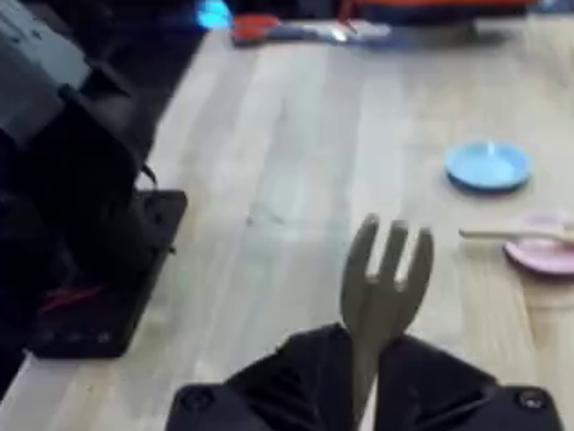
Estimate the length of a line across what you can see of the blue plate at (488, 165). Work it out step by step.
Actual span: about 7.7 cm
Opposite edges: (446, 166), (529, 166)
Span in the image = 529 - 446 = 83 px
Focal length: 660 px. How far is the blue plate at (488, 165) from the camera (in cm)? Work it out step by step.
Distance = focal length * actual span / span in the image = 660 * 7.7 / 83 = 61.2 cm
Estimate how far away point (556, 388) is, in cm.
43.1
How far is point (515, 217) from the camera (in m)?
0.57
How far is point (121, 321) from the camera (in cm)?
48.0
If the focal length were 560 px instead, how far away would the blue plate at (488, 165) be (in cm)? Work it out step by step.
Distance = focal length * actual span / span in the image = 560 * 7.7 / 83 = 52.0 cm
